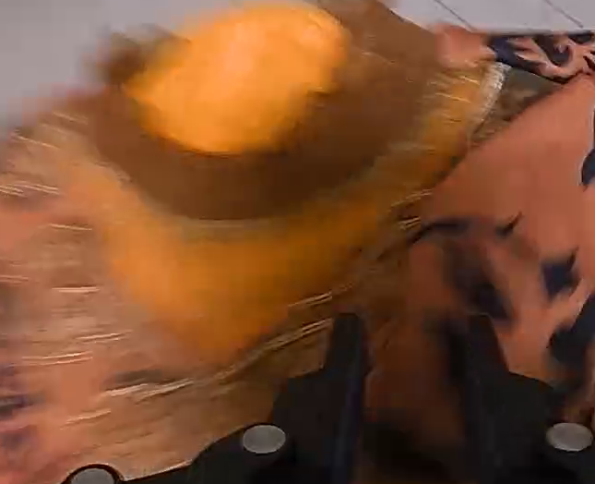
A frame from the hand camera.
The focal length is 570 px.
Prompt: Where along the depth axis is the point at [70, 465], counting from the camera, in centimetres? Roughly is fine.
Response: 19 cm

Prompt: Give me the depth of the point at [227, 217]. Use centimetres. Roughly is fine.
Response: 20 cm

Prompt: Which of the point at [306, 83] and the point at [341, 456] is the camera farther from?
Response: the point at [306, 83]

